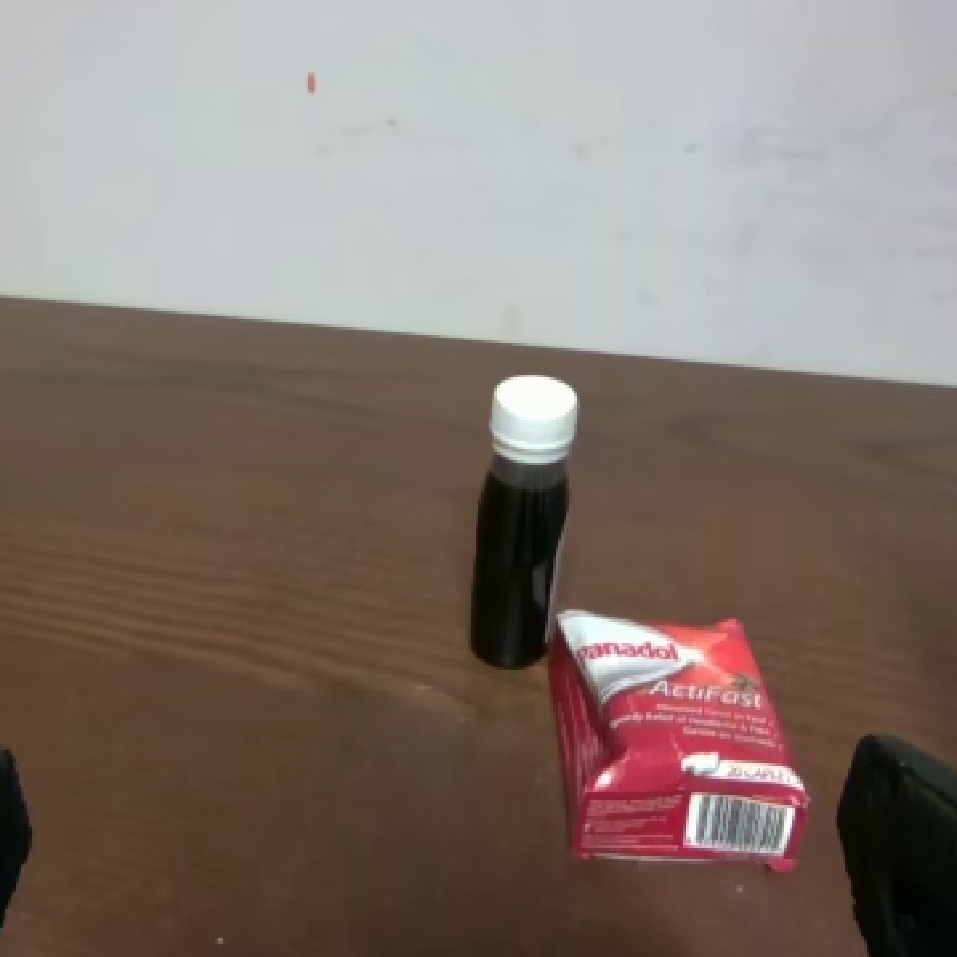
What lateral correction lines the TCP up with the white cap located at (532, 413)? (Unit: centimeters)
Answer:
4.1cm to the right
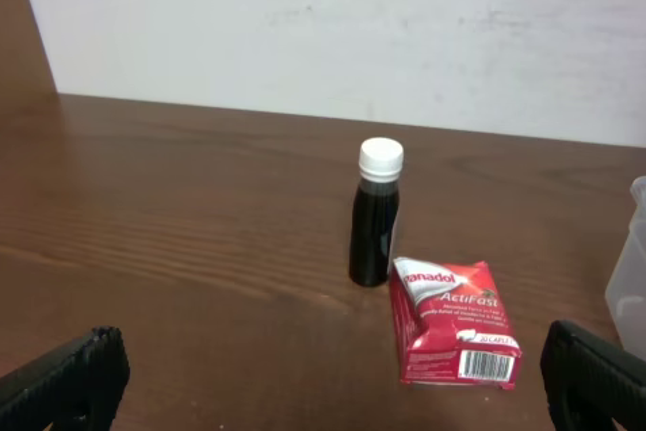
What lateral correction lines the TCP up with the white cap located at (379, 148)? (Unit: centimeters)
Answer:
3.8cm to the right
